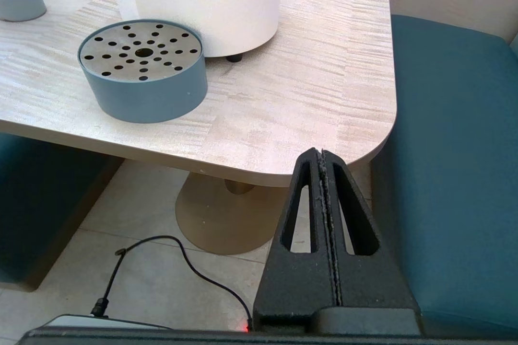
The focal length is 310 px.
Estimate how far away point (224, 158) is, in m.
0.294
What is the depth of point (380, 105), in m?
0.370
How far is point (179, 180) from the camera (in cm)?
111.4
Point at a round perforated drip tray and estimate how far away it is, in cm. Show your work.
Position in the image: (136, 51)
Edges: (80, 51), (201, 51)
Span in the image = 201 - 80 = 121 px
Physical span ≈ 11.7 cm
Depth = focal length · physical span / span in the image = 310 · 11.7 / 121 = 30.0 cm
